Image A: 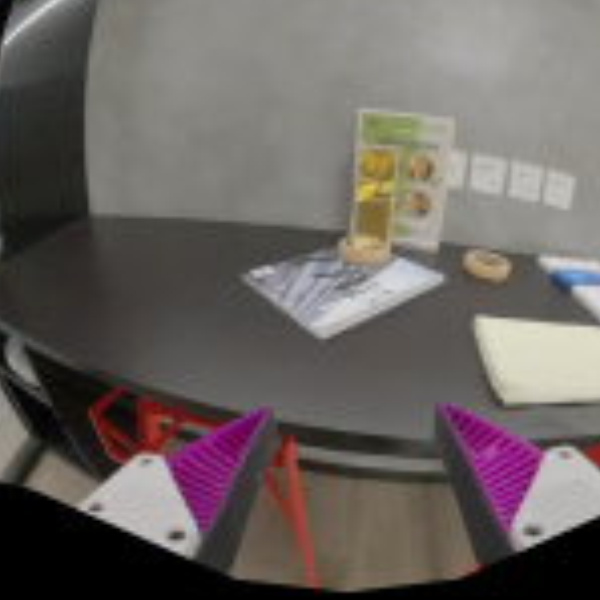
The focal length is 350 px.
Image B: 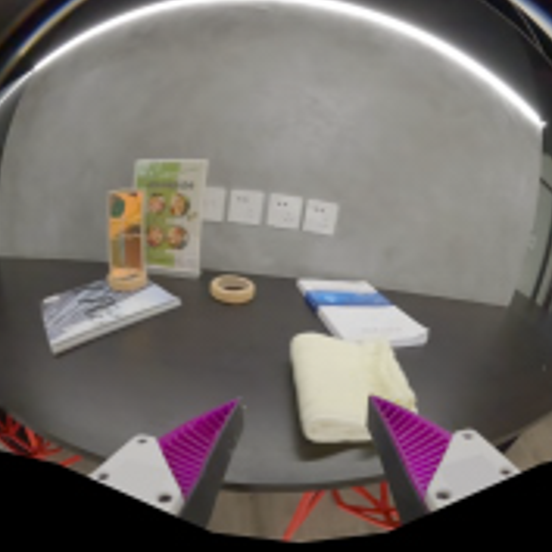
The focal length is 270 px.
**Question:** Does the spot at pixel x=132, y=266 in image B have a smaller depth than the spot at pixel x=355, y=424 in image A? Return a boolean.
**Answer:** false

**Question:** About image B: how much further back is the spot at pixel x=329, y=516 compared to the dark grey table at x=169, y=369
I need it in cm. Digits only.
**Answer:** 51.3

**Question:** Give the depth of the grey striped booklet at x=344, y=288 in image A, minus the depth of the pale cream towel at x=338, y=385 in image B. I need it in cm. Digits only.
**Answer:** 27.0

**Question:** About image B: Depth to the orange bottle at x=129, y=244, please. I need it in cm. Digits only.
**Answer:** 55.4

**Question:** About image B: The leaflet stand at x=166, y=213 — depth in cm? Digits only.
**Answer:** 66.3

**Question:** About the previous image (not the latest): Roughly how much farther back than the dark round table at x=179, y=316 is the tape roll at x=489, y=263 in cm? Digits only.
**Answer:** 16.3

